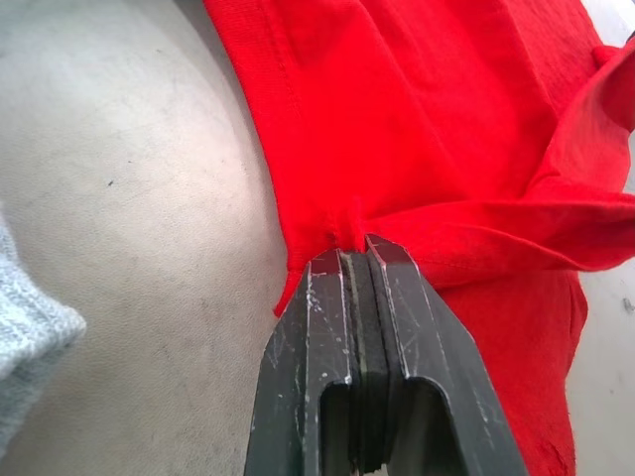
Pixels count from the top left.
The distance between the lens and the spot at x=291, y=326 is 6.5 centimeters.
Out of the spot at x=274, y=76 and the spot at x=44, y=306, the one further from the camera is the spot at x=274, y=76.
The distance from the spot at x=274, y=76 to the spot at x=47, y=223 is 7.3 centimeters.
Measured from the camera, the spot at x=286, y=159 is 10.9 centimeters away.
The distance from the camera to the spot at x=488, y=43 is 18.9 centimeters.
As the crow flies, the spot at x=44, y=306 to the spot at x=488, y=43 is 20.9 centimeters.
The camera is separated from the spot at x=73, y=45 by 9.9 centimeters.
